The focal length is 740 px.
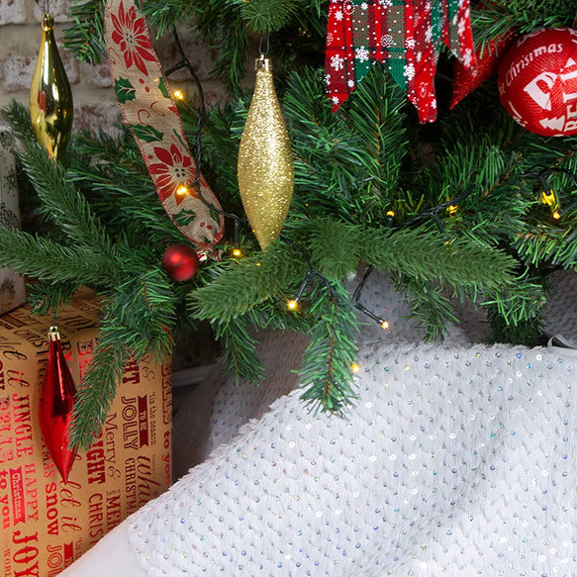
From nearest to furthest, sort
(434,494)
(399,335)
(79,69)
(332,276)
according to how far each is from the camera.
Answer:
1. (332,276)
2. (434,494)
3. (399,335)
4. (79,69)

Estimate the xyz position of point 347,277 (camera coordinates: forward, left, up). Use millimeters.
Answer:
(531, -43, 8)

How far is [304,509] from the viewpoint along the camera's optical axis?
0.66m

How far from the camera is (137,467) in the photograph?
2.56ft

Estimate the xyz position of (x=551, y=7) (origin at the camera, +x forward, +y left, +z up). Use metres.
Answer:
(0.58, -0.20, 0.22)

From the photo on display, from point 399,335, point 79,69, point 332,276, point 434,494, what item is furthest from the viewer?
point 79,69

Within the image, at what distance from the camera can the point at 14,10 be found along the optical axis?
0.94m

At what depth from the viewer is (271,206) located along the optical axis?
0.56 m

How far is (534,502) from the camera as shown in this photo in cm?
62

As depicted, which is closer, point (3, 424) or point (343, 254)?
point (343, 254)

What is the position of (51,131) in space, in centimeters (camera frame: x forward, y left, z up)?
(76, 24, 16)

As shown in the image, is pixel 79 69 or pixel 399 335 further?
pixel 79 69

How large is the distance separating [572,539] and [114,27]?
558 millimetres

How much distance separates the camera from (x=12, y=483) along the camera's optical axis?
70 centimetres

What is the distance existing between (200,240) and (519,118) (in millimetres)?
284

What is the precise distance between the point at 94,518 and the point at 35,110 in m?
0.42

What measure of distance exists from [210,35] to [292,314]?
477 millimetres

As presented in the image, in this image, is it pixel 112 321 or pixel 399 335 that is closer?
pixel 112 321

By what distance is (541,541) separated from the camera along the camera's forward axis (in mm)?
603

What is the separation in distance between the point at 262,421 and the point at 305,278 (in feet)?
0.62

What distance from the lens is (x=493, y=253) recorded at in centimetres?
54

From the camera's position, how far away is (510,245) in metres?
0.64

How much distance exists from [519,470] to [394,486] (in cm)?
11
